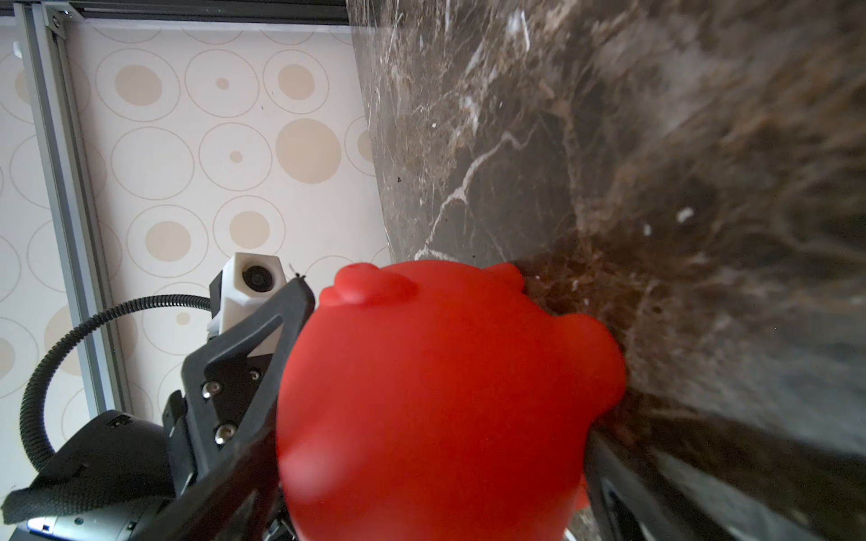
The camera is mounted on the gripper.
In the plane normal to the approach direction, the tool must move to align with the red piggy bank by 3 mm to the right and 27 mm up.
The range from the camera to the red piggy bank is 78 mm.
